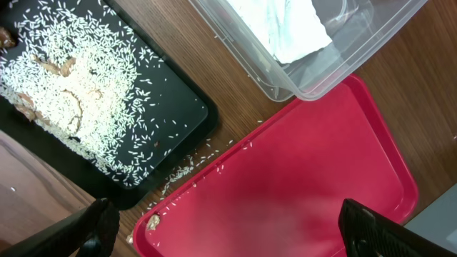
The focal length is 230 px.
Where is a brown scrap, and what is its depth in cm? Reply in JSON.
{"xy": [70, 61], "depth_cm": 27.9}
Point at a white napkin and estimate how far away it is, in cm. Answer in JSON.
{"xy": [283, 21], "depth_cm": 29.3}
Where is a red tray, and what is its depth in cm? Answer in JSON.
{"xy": [255, 208], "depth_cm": 36.7}
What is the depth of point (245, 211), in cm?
36.5
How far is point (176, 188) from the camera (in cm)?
34.0
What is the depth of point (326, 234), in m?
0.402
